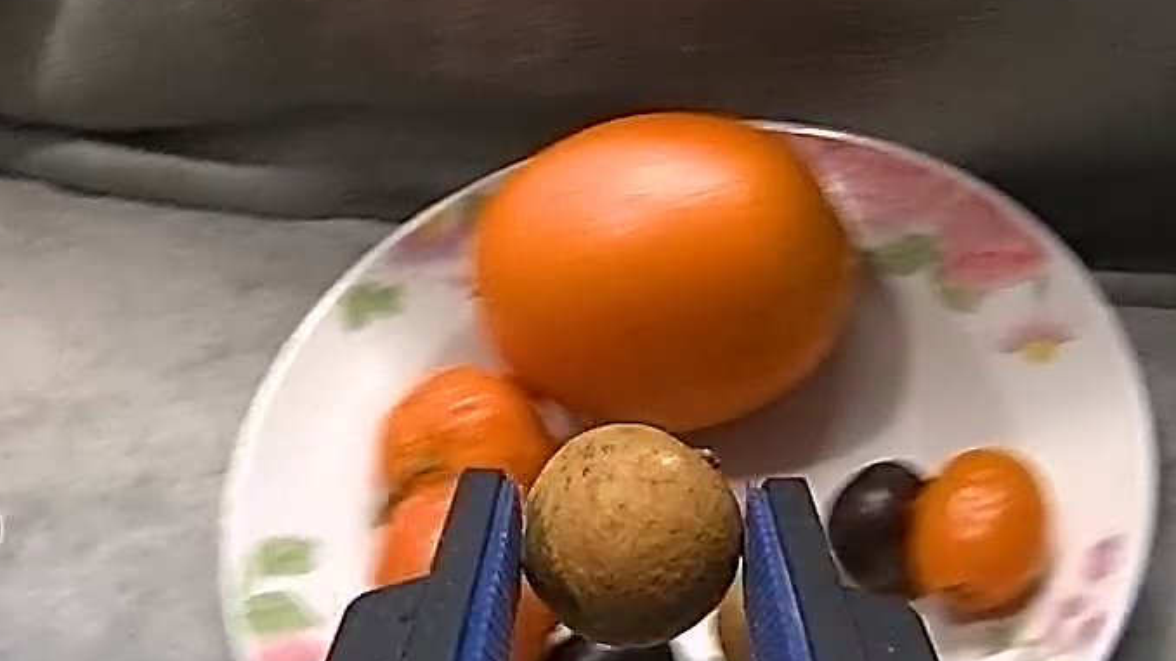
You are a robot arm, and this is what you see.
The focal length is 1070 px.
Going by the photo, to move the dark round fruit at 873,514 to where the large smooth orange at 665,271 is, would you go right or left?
left
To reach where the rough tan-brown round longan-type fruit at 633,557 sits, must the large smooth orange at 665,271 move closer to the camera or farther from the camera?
closer
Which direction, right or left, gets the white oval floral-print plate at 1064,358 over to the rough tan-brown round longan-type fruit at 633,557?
left
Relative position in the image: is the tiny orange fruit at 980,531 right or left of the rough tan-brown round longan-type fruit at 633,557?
right
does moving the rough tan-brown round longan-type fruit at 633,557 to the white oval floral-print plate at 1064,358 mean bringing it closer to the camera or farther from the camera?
farther
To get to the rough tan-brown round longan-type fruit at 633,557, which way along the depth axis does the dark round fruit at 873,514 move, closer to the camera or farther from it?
closer
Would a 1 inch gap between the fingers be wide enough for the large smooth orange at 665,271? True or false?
False
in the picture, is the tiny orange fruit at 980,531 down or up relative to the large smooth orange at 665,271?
down
